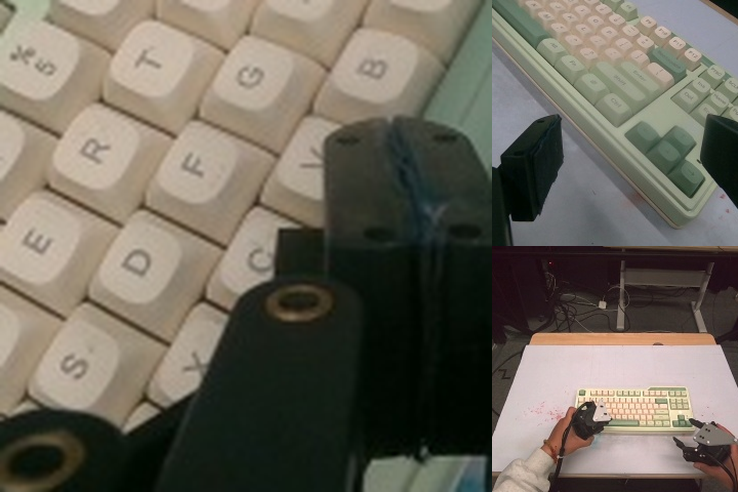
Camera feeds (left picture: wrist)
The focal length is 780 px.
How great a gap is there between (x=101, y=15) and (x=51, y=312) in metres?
0.06

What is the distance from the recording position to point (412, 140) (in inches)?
4.02

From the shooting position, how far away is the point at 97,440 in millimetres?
66

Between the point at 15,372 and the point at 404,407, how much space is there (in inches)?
2.86

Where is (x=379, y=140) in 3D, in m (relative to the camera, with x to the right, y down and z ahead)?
(0.019, -0.015, 0.106)

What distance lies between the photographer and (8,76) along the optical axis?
0.15m

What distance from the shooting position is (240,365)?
7.0 cm

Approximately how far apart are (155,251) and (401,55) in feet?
0.17

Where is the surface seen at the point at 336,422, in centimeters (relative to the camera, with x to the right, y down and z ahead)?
(0.8, 1.4, 6.2)

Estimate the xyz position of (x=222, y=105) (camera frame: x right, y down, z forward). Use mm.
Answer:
(-3, -24, 136)

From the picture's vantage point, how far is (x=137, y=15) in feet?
0.49

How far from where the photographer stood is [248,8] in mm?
145

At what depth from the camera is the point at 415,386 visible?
0.09m

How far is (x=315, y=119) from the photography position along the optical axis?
0.13 m

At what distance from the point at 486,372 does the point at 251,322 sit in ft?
0.09

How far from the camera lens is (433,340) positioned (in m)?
0.08
